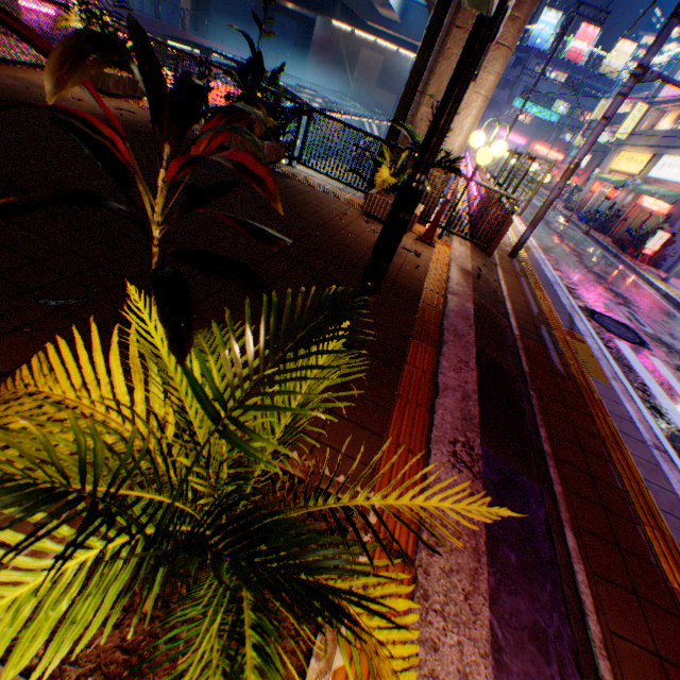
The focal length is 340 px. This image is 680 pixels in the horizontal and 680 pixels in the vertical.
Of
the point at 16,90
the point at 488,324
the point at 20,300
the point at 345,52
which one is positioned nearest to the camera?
the point at 20,300

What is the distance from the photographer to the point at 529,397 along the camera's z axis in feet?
12.9

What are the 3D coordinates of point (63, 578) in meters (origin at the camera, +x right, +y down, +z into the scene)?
(-0.57, 0.49, 0.70)

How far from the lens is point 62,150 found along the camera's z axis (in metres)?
4.43

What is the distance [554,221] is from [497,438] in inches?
976

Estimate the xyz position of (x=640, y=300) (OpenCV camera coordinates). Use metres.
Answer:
(10.32, -1.37, 11.70)

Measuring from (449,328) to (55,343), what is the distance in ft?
12.0

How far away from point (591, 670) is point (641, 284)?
57.3ft

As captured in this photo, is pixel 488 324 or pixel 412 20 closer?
pixel 488 324

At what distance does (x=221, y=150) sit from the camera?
7027mm

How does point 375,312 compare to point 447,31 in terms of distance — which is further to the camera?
point 447,31

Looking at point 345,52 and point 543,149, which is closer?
point 345,52

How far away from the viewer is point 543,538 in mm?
2391

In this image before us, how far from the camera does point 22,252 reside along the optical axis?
2.71m

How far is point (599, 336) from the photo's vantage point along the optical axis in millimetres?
7211

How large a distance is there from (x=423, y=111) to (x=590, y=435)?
7085 millimetres

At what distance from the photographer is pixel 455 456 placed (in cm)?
249

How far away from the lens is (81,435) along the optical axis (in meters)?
0.62

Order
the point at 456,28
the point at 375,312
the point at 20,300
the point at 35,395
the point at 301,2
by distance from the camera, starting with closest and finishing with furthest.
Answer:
1. the point at 35,395
2. the point at 20,300
3. the point at 375,312
4. the point at 456,28
5. the point at 301,2

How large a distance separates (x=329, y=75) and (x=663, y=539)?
173ft

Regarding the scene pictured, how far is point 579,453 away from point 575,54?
72.7 metres

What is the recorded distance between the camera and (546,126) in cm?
5644

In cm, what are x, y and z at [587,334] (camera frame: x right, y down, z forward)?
(463, -11, 637)
